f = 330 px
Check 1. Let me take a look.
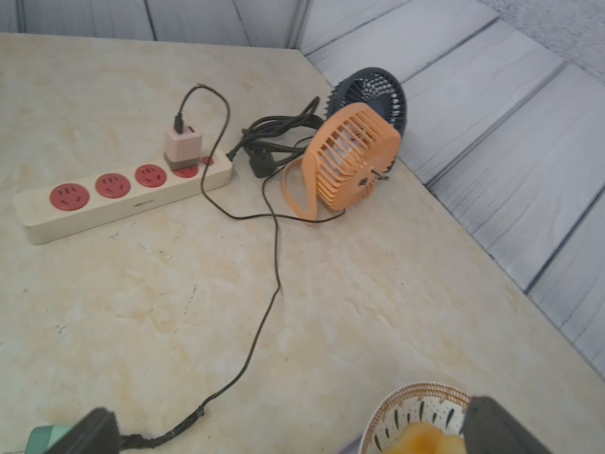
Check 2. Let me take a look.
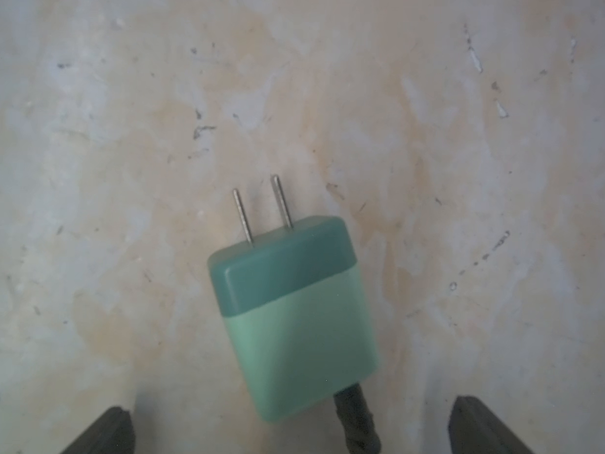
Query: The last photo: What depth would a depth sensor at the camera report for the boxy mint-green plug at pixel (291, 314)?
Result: Approximately 86mm
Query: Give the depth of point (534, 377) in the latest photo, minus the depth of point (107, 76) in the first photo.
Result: -350mm
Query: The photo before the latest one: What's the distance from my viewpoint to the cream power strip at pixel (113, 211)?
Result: Approximately 350mm
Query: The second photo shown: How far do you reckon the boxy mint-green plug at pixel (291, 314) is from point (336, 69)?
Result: Approximately 82mm
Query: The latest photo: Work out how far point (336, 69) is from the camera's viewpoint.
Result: Approximately 119mm
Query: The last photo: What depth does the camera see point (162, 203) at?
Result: Approximately 101mm
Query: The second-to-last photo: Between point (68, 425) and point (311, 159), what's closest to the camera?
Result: Point (68, 425)
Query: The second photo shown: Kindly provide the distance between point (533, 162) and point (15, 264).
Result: Approximately 192mm
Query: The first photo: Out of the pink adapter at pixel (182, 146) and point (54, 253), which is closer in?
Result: Point (54, 253)
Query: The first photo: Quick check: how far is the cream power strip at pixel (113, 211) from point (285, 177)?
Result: Approximately 238mm
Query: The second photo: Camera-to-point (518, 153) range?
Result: Approximately 144mm
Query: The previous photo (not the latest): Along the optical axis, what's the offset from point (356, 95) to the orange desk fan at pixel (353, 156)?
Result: Approximately -119mm
